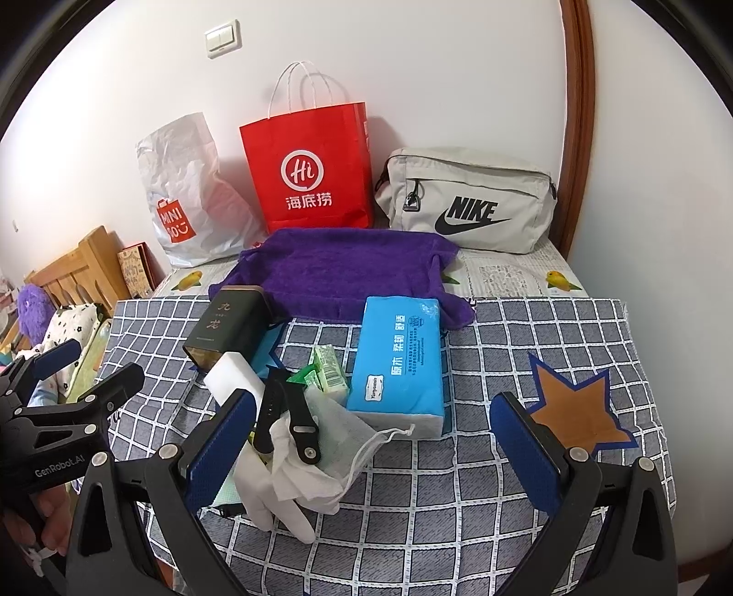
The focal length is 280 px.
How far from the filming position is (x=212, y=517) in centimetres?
19.8

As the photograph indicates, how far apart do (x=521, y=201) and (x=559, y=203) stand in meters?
0.25

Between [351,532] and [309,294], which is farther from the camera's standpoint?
[309,294]

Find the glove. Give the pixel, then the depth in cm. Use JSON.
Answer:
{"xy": [270, 491], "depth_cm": 17.7}

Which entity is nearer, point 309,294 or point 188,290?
point 309,294

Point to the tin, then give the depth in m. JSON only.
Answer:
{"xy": [229, 326], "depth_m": 0.319}

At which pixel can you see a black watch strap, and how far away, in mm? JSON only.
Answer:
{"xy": [293, 417], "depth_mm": 233}

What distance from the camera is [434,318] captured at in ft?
1.01

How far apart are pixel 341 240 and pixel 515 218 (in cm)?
34.1

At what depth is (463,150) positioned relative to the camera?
47.1cm

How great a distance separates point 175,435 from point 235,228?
0.42 meters

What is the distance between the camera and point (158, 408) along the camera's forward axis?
29.0 cm

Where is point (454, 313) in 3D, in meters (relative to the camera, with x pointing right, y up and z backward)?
(0.110, -0.003, -0.369)

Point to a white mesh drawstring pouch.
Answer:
(344,440)

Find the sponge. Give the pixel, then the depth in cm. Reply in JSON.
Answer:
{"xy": [232, 376], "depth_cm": 26.6}

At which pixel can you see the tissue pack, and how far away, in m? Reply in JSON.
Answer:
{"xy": [399, 362], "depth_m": 0.267}

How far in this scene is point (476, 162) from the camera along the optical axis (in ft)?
1.47

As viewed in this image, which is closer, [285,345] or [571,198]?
[285,345]

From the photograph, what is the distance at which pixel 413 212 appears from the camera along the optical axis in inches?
19.57

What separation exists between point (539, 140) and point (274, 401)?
74.3 cm

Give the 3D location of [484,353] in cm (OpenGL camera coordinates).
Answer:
(14.0, -5.2, -33.0)

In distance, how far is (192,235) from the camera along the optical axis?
0.48 m

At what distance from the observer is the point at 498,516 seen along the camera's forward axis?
0.606 feet
